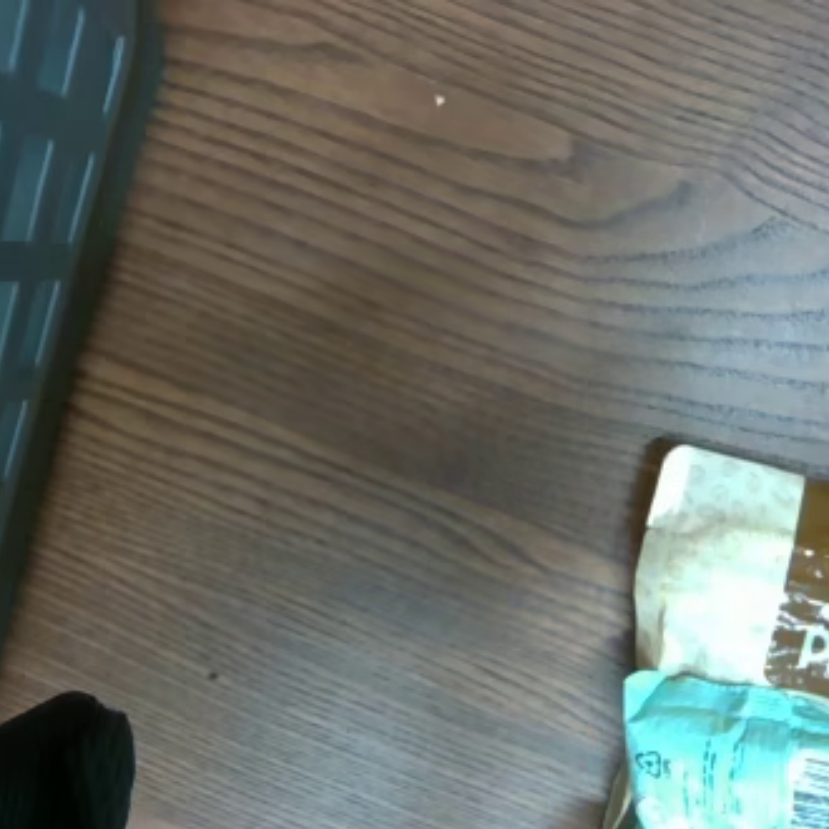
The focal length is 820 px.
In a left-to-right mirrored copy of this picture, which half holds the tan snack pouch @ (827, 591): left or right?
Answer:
left
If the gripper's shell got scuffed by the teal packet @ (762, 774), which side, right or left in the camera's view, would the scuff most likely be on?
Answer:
right
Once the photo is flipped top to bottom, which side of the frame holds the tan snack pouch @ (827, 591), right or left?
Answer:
right
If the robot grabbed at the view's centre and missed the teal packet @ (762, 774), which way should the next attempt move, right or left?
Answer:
right
